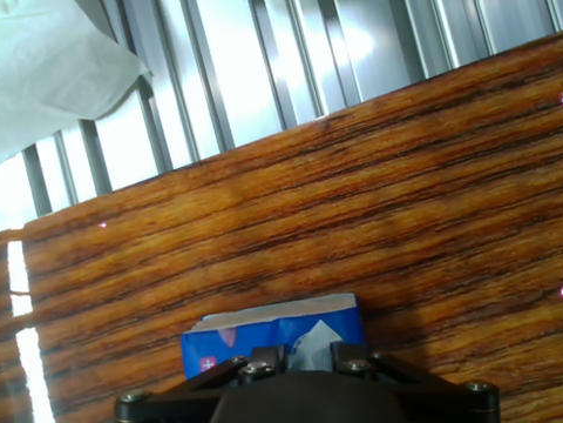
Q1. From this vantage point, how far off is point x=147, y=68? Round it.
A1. Approximately 32 cm

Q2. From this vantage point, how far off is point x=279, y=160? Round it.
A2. Approximately 31 cm

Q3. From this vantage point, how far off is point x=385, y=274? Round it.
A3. Approximately 30 cm

